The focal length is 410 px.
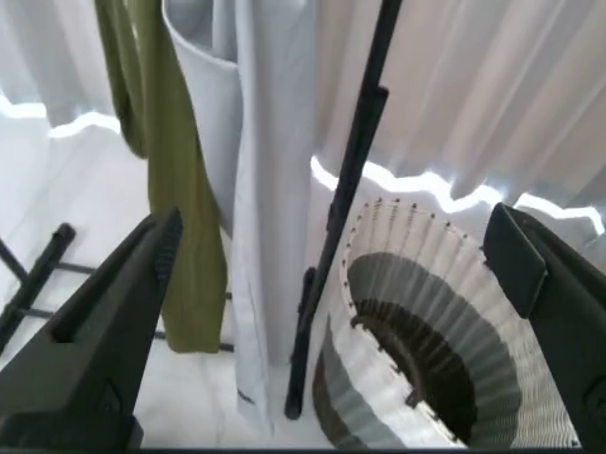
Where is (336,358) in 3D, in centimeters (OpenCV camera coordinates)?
(6.0, 24.1, 75.1)

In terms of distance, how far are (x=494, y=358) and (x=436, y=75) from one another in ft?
2.616

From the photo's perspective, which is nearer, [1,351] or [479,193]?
[1,351]

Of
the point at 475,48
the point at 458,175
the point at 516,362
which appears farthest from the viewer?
the point at 458,175

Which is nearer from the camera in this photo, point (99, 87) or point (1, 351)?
point (1, 351)

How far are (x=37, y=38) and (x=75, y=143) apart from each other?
0.338 metres

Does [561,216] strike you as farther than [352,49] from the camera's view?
Yes

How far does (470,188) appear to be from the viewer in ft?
5.015

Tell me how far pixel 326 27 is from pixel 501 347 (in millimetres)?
912

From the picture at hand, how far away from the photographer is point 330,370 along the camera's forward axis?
0.802 meters

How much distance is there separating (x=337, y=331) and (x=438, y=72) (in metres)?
0.852

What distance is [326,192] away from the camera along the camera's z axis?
1.437m

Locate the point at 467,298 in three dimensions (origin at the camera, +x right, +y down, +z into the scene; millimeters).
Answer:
(344, 149, 856)

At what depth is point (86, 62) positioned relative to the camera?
134.8 centimetres

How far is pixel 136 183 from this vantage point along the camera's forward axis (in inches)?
53.17

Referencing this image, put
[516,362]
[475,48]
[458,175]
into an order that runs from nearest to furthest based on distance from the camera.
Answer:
[516,362] → [475,48] → [458,175]

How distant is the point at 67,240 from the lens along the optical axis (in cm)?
117.2

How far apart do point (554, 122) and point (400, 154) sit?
488 mm

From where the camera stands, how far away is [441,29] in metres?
1.082

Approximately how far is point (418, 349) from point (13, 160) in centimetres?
137.9

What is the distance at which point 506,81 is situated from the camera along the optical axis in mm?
1164

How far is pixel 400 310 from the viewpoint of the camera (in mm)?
1012

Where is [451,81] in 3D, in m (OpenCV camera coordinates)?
(0.434, -0.429, 1.196)
